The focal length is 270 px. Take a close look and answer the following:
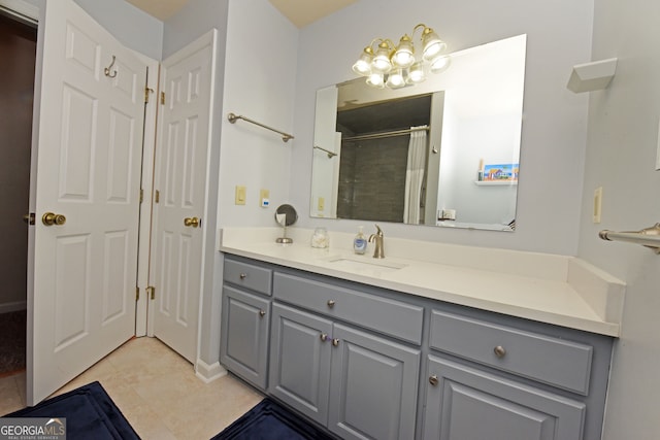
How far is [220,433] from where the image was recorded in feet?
4.12

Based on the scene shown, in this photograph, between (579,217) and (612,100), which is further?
(579,217)

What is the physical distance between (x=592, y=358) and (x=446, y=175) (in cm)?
98

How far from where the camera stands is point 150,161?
203 cm

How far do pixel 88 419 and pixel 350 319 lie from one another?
4.36 feet

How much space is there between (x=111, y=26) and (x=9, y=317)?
254cm

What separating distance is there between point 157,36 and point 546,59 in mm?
2548

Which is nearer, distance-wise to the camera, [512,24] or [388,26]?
[512,24]

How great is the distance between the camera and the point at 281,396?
4.49 ft

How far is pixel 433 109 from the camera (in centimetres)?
153

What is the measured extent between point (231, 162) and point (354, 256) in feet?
3.15

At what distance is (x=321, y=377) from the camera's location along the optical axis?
1.21m

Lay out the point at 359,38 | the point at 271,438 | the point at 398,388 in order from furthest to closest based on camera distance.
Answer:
the point at 359,38 > the point at 271,438 > the point at 398,388

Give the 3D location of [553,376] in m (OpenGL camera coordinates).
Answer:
(0.63, -0.44, -0.76)

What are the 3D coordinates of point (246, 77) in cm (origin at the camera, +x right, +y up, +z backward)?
(-54, 92, -174)

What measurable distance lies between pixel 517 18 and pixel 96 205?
8.28ft

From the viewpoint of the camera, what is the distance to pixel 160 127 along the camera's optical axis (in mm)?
2027

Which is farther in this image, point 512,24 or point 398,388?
point 512,24

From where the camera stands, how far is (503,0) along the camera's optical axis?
1.34 metres

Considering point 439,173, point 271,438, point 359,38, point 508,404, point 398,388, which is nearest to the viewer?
point 508,404

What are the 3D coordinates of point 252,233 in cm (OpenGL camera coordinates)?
(-53, -9, -183)

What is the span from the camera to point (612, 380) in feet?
2.27

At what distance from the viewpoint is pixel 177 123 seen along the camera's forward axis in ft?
6.24
